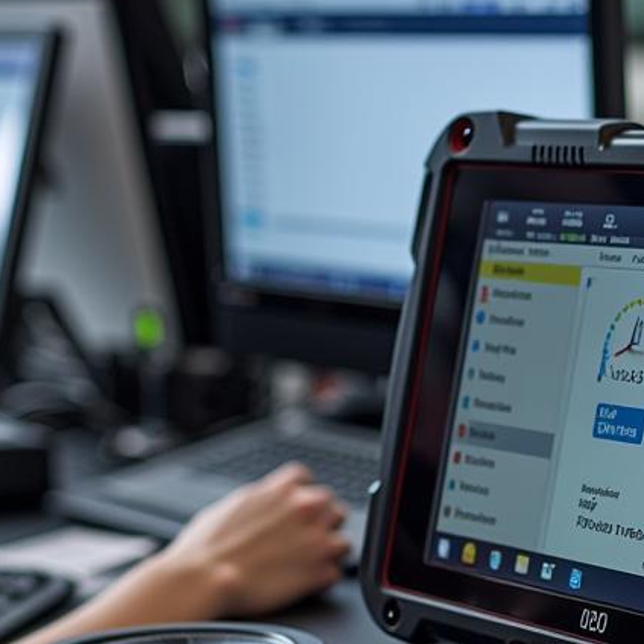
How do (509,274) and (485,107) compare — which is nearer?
(509,274)

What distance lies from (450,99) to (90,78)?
0.62m

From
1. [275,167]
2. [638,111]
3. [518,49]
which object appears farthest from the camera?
[638,111]

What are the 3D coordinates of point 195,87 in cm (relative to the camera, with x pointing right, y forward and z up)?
(-13, 249, 24)

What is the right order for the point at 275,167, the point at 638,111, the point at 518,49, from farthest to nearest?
the point at 638,111 > the point at 275,167 > the point at 518,49

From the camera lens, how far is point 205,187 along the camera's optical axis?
6.94 ft

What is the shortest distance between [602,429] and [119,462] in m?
1.12

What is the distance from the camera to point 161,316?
2353mm

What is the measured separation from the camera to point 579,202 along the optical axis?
3.78ft

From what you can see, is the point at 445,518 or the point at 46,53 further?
the point at 46,53

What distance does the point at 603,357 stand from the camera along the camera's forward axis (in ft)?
3.68

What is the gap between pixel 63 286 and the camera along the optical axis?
246cm

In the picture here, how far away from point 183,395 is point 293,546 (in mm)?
787

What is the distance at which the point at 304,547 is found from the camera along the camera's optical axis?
5.04ft

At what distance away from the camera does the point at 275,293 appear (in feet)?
6.58

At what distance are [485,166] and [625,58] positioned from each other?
1.40 ft

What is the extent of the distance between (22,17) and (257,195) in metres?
0.41

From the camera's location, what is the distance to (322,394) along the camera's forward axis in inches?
95.2

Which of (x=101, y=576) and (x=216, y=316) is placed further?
(x=216, y=316)

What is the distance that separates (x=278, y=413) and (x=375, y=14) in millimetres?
558

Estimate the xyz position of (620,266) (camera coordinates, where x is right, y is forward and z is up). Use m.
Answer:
(0.14, 1.12, 0.03)

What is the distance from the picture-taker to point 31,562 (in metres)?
1.76

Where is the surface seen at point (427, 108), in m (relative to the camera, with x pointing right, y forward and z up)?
(0.08, 1.79, 0.16)
